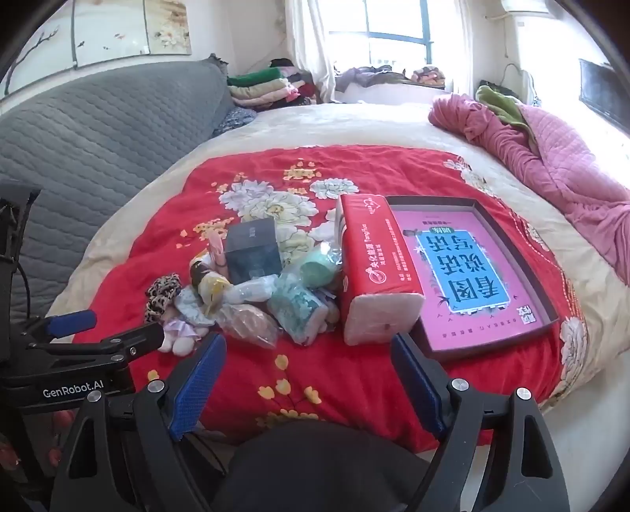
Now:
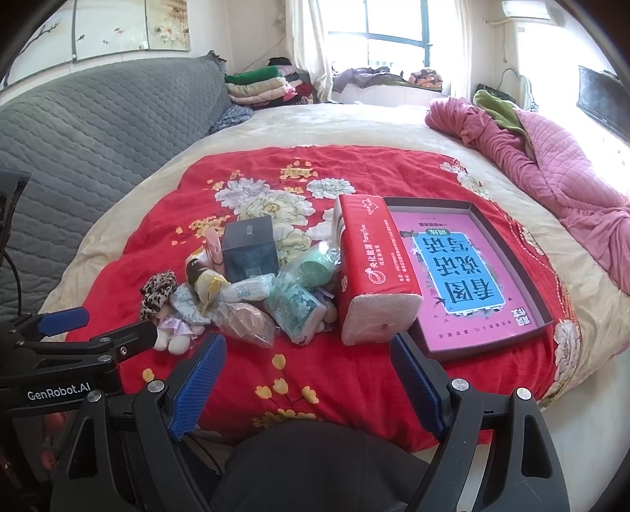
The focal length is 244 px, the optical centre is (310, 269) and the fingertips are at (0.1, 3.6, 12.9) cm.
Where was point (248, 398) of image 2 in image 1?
[251, 399]
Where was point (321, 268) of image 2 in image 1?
[322, 269]
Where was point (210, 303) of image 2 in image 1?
[213, 305]
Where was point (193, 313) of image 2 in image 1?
[197, 315]
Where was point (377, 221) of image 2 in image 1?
[378, 221]
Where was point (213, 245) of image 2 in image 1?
[216, 247]
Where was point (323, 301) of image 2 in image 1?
[324, 301]
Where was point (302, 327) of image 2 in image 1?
[304, 328]
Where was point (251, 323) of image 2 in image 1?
[254, 325]
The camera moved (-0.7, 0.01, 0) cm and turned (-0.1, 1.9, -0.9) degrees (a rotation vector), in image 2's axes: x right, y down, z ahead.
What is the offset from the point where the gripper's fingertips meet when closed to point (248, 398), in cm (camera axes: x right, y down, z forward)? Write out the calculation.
Same point in image 1: (251, 399)
Lens distortion: too large to triangulate
Depth: about 22.6 cm
Right of the camera: about -6.5 cm
Down from the camera: about 13.6 cm
Offset = (right, down, depth) - fingertips = (-6.5, 13.6, 22.6) - (0.1, 3.6, 12.9) = (-6.6, 10.0, 9.7) cm
Between the fingers? no
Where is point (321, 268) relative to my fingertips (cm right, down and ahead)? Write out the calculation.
Same point in image 1: (322, 269)
Lens distortion: small
Without the rotation = (322, 269) rotated by (0.1, -1.9, 0.9) degrees = (314, 269)
Parallax in x = 314 - 321 = -7 px, too small to triangulate
Depth: about 25.7 cm
Right of the camera = (x - centre x) * depth / focal length = (321 - 310) * 25.7 / 244 = 1.2 cm
Down from the camera = (y - centre y) * depth / focal length = (268 - 269) * 25.7 / 244 = -0.1 cm
Offset = (right, down, depth) - fingertips = (1.2, -0.1, 25.7) - (0.1, 3.6, 12.9) = (1.1, -3.7, 12.8) cm
Between the fingers? no
